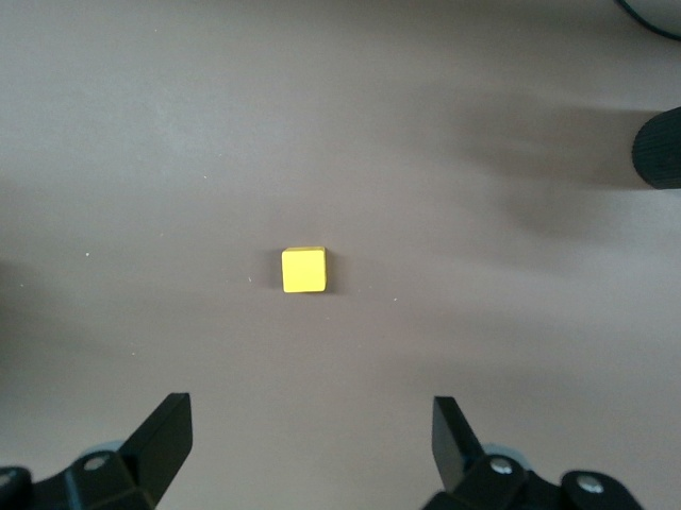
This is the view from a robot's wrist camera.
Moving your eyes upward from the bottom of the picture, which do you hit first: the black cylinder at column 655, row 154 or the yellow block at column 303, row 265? The yellow block.
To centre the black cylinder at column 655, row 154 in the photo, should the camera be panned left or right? Right.
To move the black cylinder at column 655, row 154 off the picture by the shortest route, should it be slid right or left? Right.
